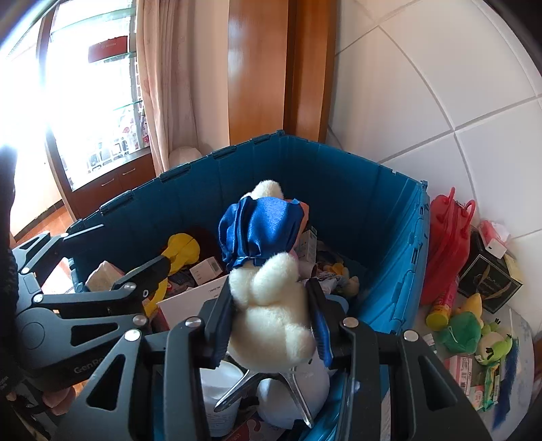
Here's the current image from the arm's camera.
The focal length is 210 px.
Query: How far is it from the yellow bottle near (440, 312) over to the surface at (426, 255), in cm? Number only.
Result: 32.1
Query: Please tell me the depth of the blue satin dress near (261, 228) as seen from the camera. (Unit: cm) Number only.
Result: 10.2
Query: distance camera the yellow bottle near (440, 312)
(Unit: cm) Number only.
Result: 36.2
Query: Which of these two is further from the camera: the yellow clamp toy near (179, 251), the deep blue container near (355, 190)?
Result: deep blue container
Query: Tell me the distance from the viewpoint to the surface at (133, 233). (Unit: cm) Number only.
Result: 29.2
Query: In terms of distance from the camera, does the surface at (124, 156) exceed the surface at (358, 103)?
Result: Yes
